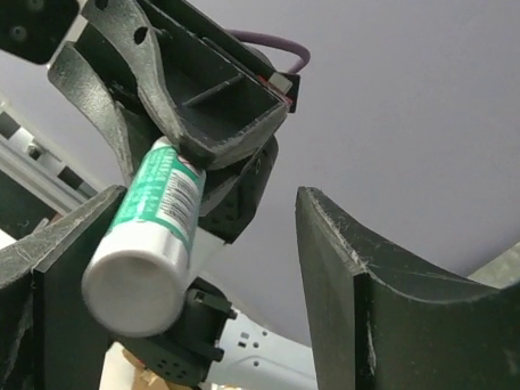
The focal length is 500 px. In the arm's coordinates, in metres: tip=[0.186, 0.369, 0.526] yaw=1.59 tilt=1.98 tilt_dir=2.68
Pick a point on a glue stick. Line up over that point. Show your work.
Glue stick: at (134, 276)
Where the gripper would land: (214, 194)
Error right in the image ~ -0.005 m
Error up in the image ~ -0.054 m
Image right, in the arm's axes = (cos(yaw), sin(yaw)) = (cos(1.59), sin(1.59)) = (-0.019, 1.000)
Image up, in the arm's axes = (-sin(yaw), cos(yaw)) = (-1.000, -0.019)
Move = error right * image right + error up * image up = -0.005 * (-0.019, 1.000) + (-0.054) * (-1.000, -0.019) = (0.054, -0.004) m
Goal = tip + move = (0.186, 0.369) + (0.054, -0.004) = (0.240, 0.365) m
Distance to move = sqrt(0.054**2 + (-0.004)**2) = 0.054 m
Lined up already (within 0.02 m)? 0.054 >= 0.02, so no
